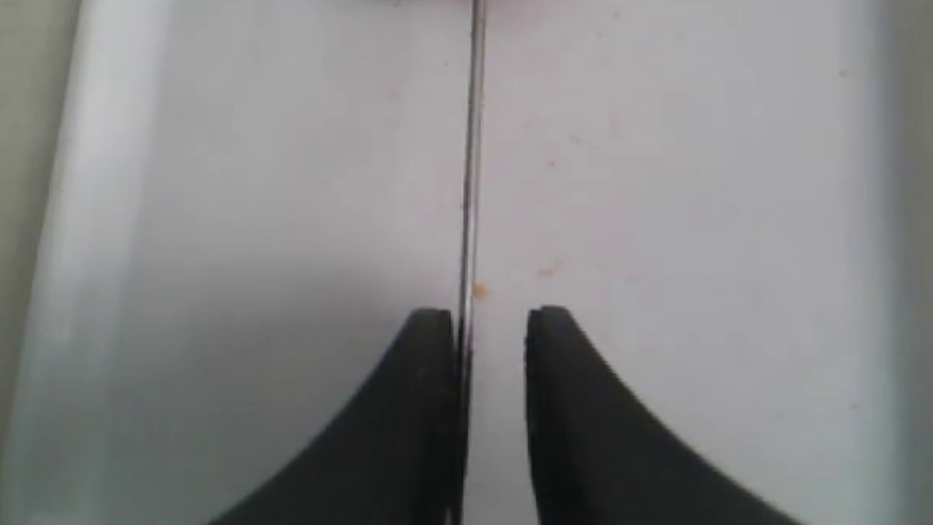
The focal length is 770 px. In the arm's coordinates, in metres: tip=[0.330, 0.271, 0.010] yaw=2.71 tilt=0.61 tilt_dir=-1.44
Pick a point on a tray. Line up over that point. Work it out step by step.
Tray: pixel (735, 167)
Where the gripper would land: (533, 353)
Error right in the image ≈ 0.036 m
Error up in the image ≈ 0.033 m
Image right, in the arm's axes = (cos(yaw), sin(yaw)) = (cos(2.71), sin(2.71)) = (-0.908, 0.418)
Image up, in the arm's axes = (-sin(yaw), cos(yaw)) = (-0.418, -0.908)
Move = error right · image right + error up · image up = 0.036 · (-0.908, 0.418) + 0.033 · (-0.418, -0.908) = (-0.046, -0.015) m
New position = tip + move = (0.330, 0.271) + (-0.046, -0.015) = (0.284, 0.256) m
Length of the move = √((-0.046)² + (-0.015)²) = 0.048 m
Lined up before moving (within 0.02 m)? 0.048 ≥ 0.02, so no
